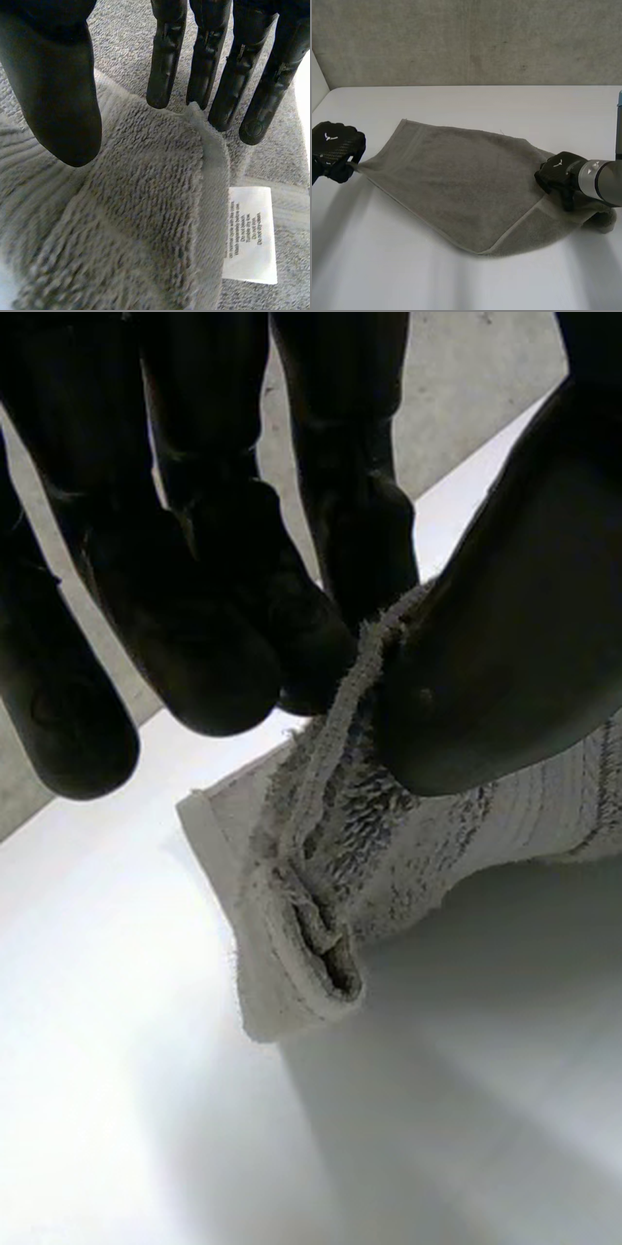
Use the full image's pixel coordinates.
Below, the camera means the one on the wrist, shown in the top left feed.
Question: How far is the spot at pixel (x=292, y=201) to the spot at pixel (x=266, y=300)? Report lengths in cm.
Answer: about 7.5 cm

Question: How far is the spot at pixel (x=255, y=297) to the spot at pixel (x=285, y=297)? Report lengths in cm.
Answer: about 2.2 cm

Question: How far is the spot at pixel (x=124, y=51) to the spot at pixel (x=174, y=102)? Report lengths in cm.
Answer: about 5.9 cm

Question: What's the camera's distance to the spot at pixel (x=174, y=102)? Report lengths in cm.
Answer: about 19.8 cm

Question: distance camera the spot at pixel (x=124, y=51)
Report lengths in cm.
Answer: about 20.7 cm

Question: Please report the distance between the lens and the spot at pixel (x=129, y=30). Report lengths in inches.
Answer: about 8.5 in

